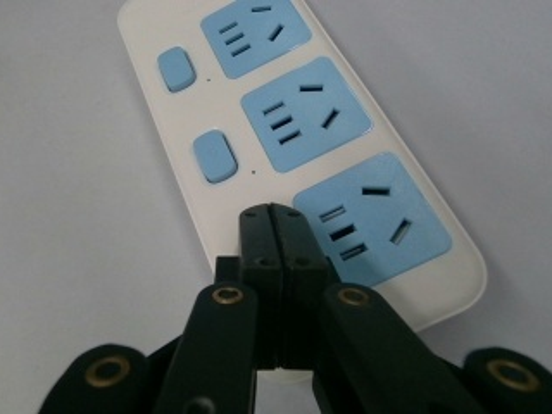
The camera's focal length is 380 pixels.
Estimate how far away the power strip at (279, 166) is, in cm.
12.1
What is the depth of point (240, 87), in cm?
13.4
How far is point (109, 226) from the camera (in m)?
0.164
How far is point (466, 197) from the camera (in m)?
0.131
